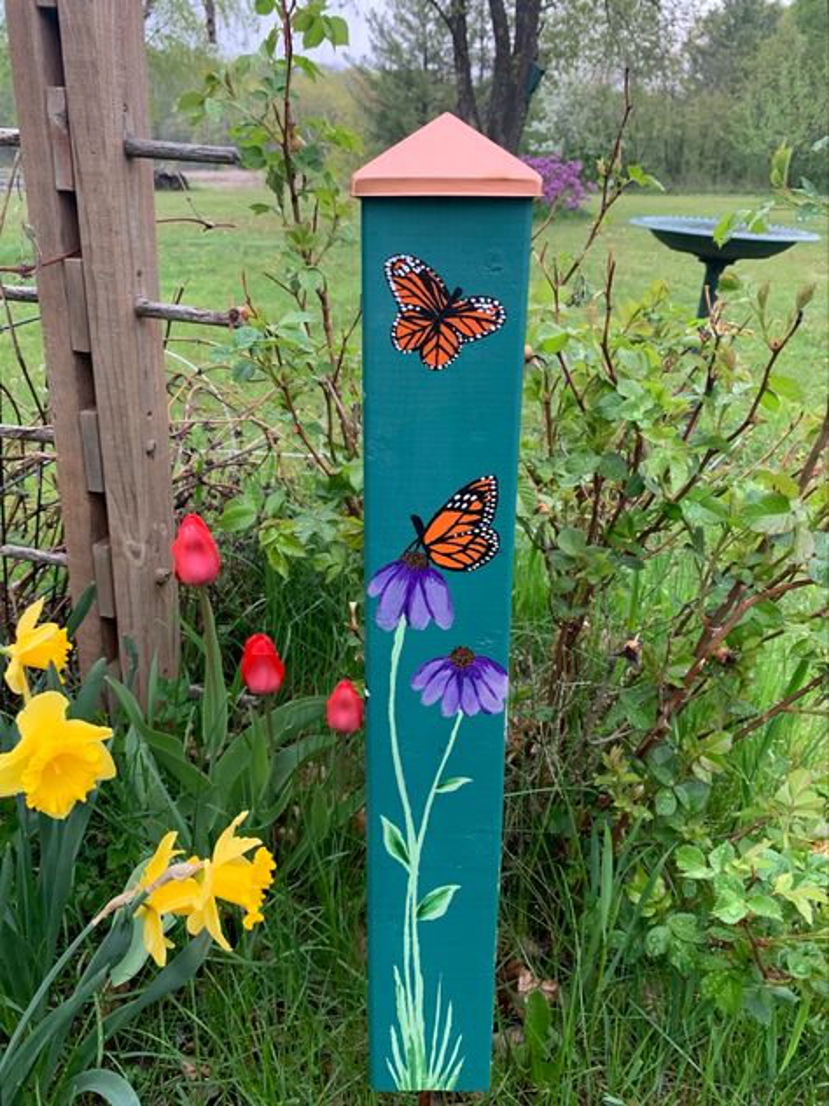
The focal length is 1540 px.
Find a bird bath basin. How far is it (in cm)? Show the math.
Location: (714, 252)
Opposite edges: (632, 223), (819, 240)
Span in the image = √((819 − 632)² + (240 − 223)²) = 188 px
Actual span ≈ 50.0 cm
Depth = focal length × actual span / span in the image = 1540 × 50.0 / 188 = 409.6 cm
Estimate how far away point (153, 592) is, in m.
2.784
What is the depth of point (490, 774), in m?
1.987
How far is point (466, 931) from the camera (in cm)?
208.0
